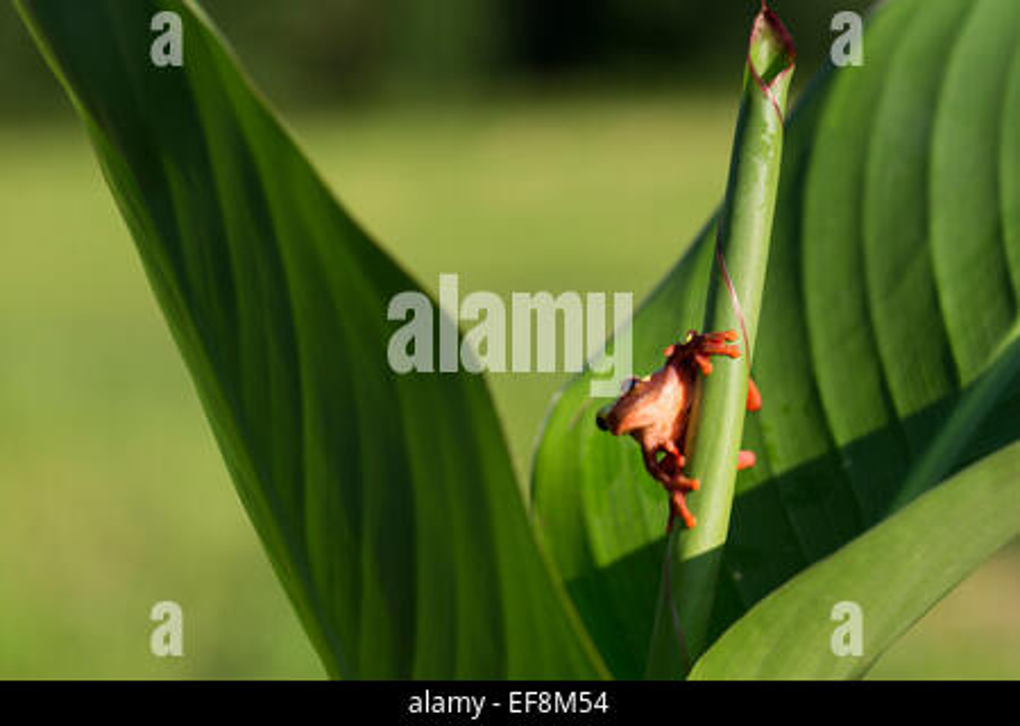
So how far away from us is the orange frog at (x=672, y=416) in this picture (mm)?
about 290 millimetres
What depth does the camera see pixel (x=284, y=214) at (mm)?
about 298 millimetres
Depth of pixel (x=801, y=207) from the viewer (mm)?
about 387 millimetres
